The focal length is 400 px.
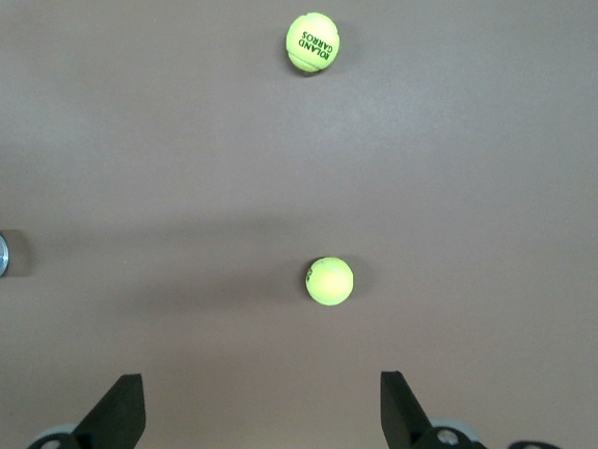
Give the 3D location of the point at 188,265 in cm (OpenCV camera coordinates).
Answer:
(-16.8, 6.2, 60.5)

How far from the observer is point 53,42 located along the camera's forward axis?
1.821ft

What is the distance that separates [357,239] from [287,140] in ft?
0.579

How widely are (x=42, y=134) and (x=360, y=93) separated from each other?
464 millimetres

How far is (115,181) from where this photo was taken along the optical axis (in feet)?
1.921

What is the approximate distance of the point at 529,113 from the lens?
0.565 meters

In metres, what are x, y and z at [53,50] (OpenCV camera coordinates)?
(-0.346, -0.245, 0.557)

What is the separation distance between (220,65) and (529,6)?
421mm

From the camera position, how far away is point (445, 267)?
1.976 ft

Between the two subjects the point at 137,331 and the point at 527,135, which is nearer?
the point at 527,135

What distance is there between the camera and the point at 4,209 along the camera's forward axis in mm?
593

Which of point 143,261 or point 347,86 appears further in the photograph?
point 143,261

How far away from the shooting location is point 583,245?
0.594 meters

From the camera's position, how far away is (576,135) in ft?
1.867

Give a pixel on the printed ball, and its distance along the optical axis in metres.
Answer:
(313,42), 0.504 metres

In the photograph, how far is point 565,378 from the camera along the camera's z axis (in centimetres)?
62.9

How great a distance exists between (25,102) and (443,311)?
2.263 ft
